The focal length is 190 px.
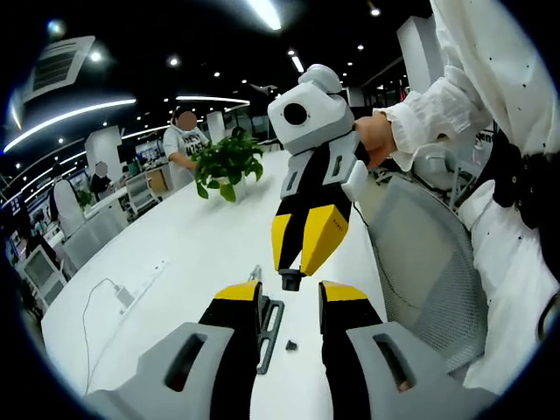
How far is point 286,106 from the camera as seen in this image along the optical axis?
6.13 inches

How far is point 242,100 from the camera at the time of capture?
199.64 inches

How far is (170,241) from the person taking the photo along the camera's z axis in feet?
1.907

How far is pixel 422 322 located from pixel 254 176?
44.58 inches

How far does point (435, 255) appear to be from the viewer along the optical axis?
0.738 feet

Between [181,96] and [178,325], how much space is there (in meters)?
5.584

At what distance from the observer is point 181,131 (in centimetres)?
134.2

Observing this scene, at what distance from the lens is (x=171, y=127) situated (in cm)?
130.1

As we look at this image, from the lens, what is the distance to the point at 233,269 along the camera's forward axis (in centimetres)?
42.4

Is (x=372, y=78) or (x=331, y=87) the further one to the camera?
(x=372, y=78)

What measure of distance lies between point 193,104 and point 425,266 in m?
6.242

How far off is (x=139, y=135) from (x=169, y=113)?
4.087ft

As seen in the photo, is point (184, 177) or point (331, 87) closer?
point (331, 87)

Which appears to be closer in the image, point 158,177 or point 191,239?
point 191,239

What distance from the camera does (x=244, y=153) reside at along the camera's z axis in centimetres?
73.4

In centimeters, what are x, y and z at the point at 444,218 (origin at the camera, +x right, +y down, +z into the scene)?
(27.1, 2.4, 23.0)

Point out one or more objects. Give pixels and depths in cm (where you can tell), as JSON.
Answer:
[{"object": "stopper", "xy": [289, 278], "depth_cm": 12.1}, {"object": "mesh chair", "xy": [420, 254]}, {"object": "vise", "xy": [269, 321], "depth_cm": 28.0}]

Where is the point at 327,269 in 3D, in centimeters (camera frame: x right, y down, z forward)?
(9.1, 14.2, 38.1)
